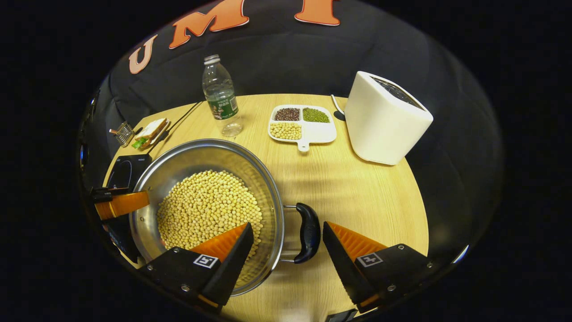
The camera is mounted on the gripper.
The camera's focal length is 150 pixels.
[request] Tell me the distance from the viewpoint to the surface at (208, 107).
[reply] About 449 millimeters
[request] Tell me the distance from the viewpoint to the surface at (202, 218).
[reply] About 193 millimeters
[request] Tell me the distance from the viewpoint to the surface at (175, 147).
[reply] About 199 millimeters
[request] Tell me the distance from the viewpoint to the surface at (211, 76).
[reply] About 194 millimeters
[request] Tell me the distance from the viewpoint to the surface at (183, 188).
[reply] About 225 millimeters
